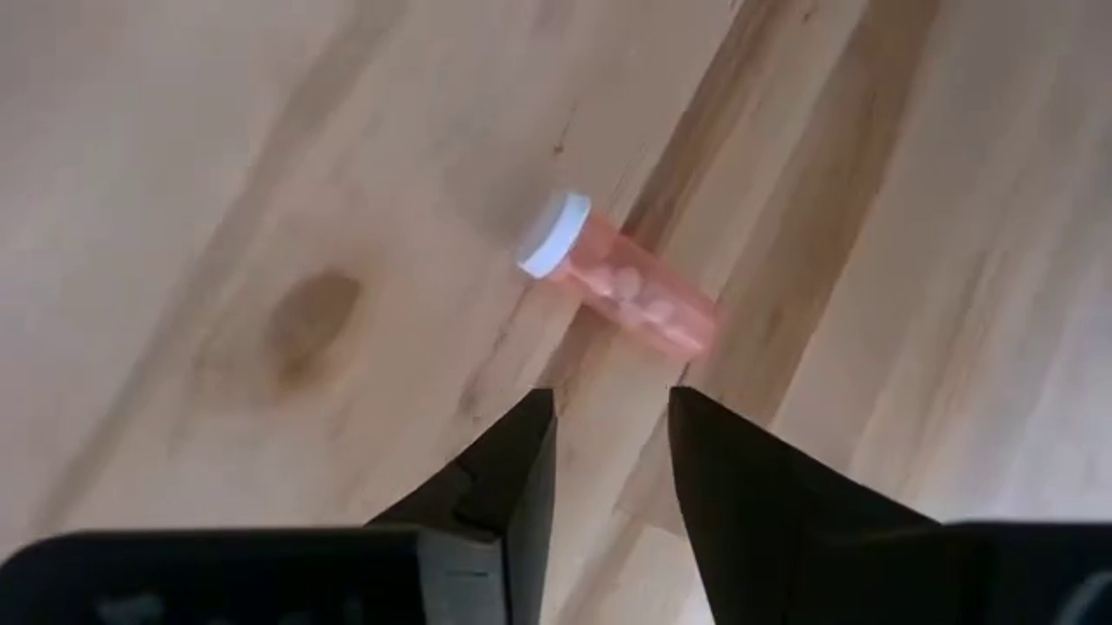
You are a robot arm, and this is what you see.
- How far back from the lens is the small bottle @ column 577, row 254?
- 148 mm
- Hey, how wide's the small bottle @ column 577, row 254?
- 21 mm
